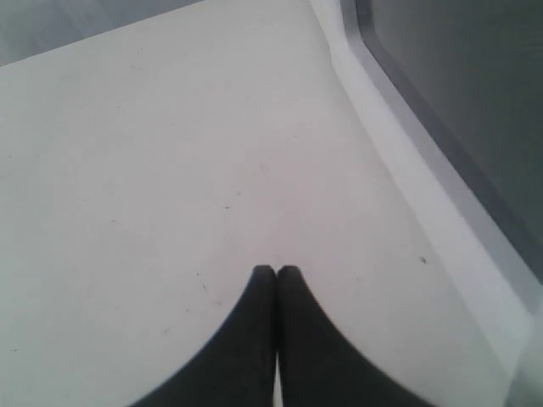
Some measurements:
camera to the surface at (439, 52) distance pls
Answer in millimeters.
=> ~232 mm
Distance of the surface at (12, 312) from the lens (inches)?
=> ~12.4 in
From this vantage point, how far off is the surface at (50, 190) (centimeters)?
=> ~41.2 cm
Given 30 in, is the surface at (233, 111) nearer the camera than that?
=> yes
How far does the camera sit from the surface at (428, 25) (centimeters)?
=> ~23.6 cm
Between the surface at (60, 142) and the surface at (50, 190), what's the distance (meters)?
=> ~0.078 m
